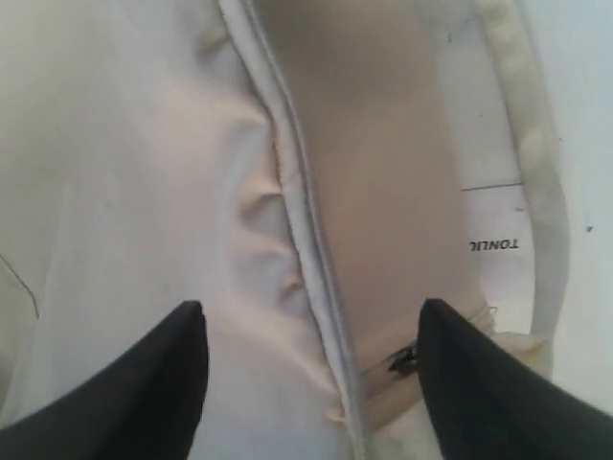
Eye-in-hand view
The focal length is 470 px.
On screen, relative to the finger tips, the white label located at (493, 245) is higher.
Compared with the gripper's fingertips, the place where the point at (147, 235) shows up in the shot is higher.
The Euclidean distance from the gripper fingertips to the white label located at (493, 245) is 7.6 in.
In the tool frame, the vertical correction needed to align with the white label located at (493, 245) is 1.8 in down.
